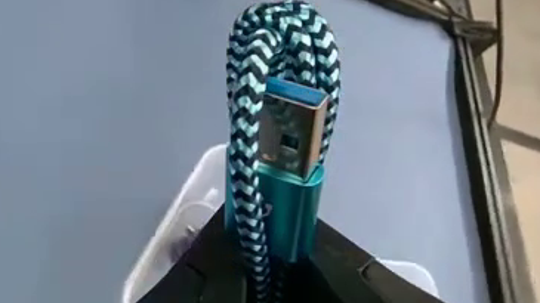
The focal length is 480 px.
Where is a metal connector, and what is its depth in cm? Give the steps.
Location: (296, 102)
Edges: (284, 169), (299, 84)
Span in the image = √((299 - 284)² + (169 - 84)²) = 86 px
Actual span ≈ 1.3 cm
Depth = focal length × actual span / span in the image = 480 × 1.3 / 86 = 7.3 cm
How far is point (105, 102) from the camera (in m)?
0.39
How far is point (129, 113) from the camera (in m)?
0.39
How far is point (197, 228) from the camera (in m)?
0.37
